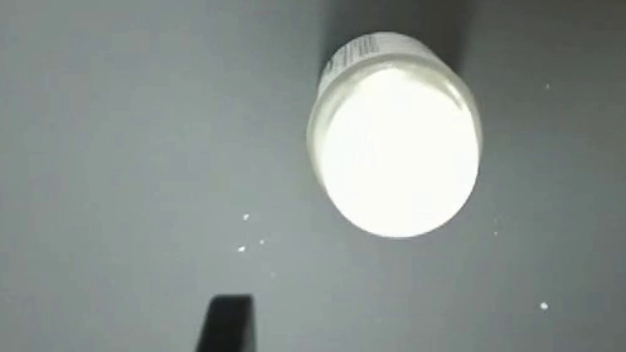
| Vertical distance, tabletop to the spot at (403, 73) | 10.2 centimetres |
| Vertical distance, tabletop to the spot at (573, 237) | 0.0 centimetres |
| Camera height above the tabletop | 34.5 centimetres |
